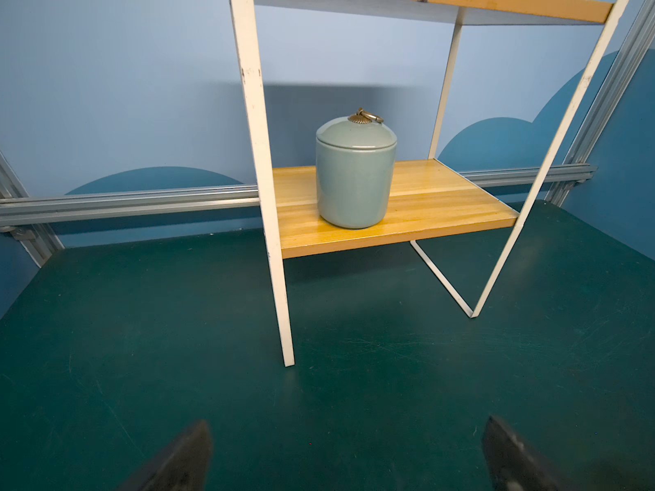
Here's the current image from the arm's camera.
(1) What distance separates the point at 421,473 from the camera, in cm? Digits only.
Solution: 23.7
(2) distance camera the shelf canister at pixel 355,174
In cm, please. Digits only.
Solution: 23.6
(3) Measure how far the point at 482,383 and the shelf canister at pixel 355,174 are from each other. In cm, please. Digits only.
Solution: 27.1
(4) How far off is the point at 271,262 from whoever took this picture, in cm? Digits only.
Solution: 24.0
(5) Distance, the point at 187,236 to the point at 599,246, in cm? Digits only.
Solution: 80.8
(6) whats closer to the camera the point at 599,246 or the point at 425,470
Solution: point at 425,470
